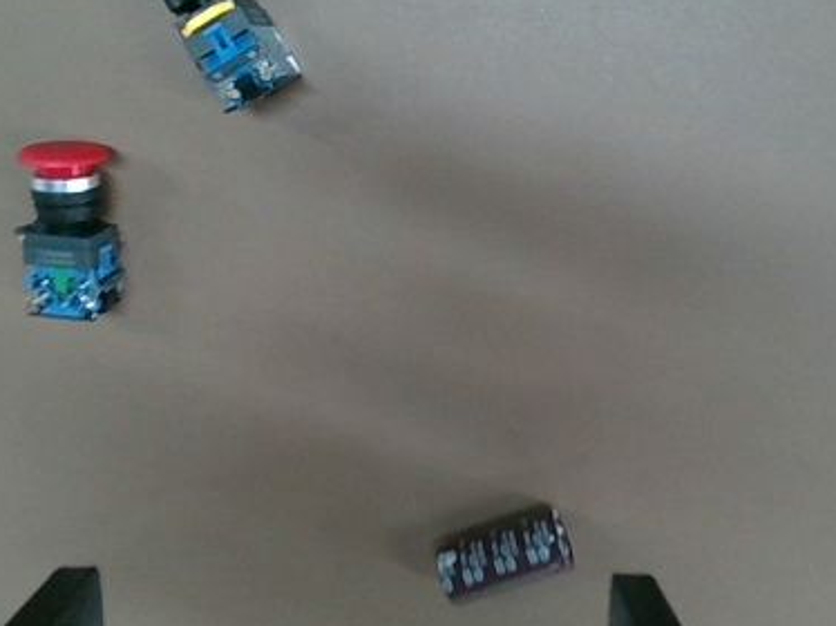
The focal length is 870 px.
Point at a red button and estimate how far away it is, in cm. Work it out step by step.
Pixel: (61, 159)
Opposite edges: (19, 159), (108, 159)
Apparent size = 108 − 19 = 89 px
Actual size ≈ 3.7 cm
Distance = focal length × actual size / apparent size = 870 × 3.7 / 89 = 36.2 cm
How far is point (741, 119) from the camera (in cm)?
36.9
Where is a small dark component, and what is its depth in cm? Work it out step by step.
Pixel: (517, 546)
Opposite edges: (436, 569), (565, 532)
Apparent size = √((565 − 436)² + (569 − 532)²) = 134 px
Actual size ≈ 6.5 cm
Distance = focal length × actual size / apparent size = 870 × 6.5 / 134 = 42.2 cm
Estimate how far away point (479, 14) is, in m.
0.369
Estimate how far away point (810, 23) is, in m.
0.356
